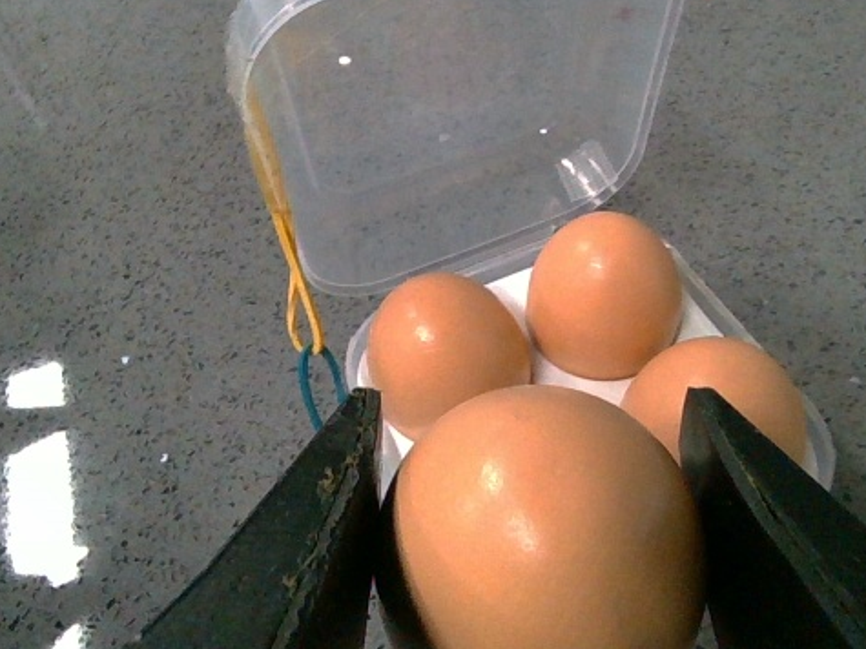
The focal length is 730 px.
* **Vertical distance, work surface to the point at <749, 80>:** 0.0 centimeters
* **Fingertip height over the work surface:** 10.2 centimeters
